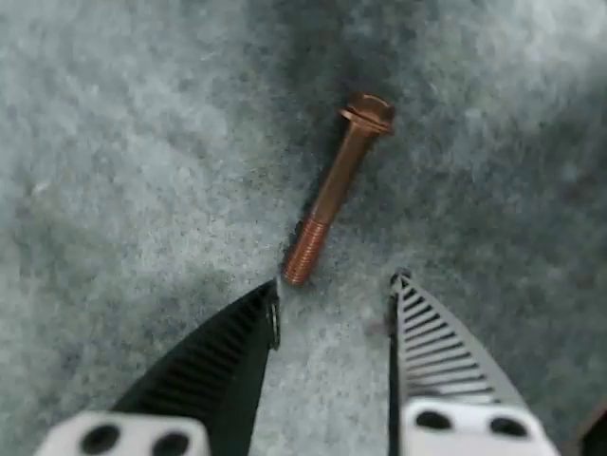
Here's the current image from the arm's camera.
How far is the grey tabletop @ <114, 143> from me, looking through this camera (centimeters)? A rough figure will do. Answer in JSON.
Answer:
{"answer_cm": 17}
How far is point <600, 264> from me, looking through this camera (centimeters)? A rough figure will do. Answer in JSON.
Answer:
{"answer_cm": 16}
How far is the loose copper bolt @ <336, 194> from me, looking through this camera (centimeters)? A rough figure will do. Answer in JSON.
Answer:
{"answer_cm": 16}
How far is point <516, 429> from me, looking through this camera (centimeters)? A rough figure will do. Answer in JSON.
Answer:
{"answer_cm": 7}
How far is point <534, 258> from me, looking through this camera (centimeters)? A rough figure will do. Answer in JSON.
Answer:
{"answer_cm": 17}
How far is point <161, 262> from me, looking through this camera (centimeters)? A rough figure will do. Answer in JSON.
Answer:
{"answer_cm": 18}
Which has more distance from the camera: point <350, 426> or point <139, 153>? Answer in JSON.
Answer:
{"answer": "point <350, 426>"}
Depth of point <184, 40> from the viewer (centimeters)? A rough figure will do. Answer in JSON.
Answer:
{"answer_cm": 16}
